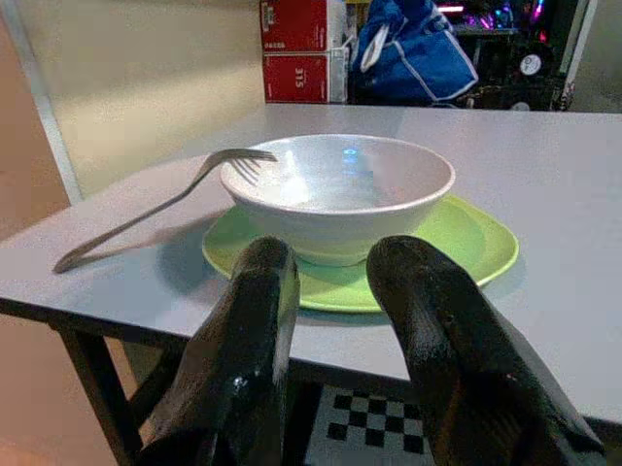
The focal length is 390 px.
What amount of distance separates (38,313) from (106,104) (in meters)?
0.32

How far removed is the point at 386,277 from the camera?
3.64 inches

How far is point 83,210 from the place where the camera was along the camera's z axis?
39.3 centimetres

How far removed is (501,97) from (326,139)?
0.86 m

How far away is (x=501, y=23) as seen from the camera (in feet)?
3.84

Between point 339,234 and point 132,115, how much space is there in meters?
0.44

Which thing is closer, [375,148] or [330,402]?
[375,148]

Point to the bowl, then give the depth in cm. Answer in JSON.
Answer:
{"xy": [334, 189], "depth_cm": 33.1}

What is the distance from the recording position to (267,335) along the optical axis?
0.207ft

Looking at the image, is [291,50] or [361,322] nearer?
[361,322]

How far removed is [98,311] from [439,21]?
908 mm

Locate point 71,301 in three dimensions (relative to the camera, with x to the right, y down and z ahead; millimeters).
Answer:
(-161, 48, 266)

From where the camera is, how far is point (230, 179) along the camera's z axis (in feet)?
0.91

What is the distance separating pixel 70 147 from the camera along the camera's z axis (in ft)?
1.46

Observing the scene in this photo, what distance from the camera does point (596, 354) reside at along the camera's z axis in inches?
8.11

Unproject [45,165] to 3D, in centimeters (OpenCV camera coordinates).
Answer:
(-29.3, -7.1, 43.5)

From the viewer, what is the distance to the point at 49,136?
0.42 m

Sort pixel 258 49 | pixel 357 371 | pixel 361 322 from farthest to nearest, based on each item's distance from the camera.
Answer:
1. pixel 258 49
2. pixel 361 322
3. pixel 357 371
